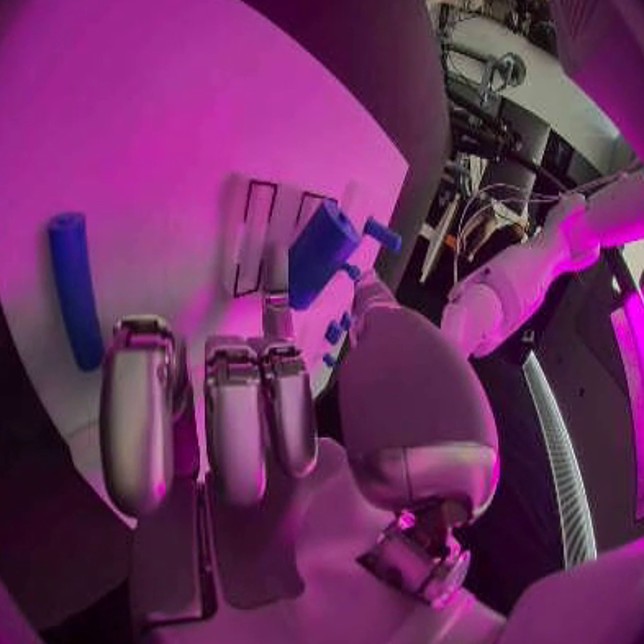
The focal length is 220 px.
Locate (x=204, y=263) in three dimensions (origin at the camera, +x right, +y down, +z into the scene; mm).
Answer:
(-64, -26, 108)

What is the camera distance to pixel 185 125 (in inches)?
2.64

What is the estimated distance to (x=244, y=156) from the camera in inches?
3.85

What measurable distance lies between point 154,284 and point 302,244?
3.44 inches

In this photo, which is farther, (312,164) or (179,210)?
(312,164)

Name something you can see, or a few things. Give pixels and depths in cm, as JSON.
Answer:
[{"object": "blue block", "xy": [320, 251], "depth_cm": 13.3}]

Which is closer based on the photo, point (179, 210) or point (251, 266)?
point (179, 210)

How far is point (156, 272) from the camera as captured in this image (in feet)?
0.285

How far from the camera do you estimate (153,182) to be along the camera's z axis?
0.068m

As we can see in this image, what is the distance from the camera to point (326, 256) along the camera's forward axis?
0.134 m

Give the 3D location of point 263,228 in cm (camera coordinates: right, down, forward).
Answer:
(-3.3, -4.2, 11.6)

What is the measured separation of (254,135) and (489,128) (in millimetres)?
693

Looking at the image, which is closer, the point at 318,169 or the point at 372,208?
the point at 318,169

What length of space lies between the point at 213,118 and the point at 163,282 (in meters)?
0.067

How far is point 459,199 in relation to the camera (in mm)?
1281

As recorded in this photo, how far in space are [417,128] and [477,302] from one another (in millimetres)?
239

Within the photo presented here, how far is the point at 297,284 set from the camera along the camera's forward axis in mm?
146

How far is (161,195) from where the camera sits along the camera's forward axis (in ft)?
0.240
